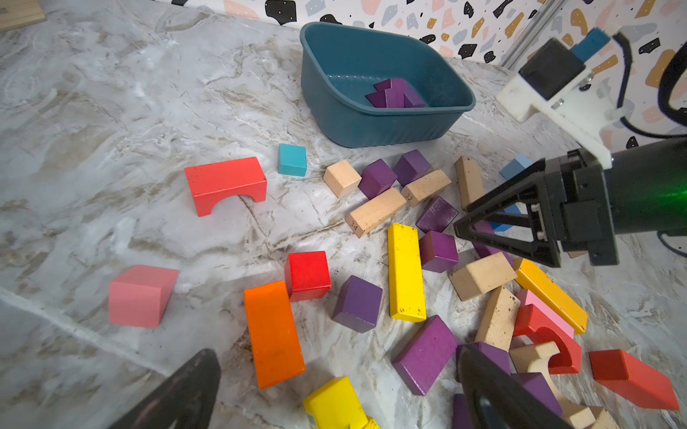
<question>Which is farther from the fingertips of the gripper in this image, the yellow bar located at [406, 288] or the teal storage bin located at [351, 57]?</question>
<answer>the teal storage bin</answer>
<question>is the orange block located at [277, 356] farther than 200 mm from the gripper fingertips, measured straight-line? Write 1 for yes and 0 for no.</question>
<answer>0</answer>
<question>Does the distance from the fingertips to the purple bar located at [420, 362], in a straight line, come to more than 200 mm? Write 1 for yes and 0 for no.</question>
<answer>0</answer>
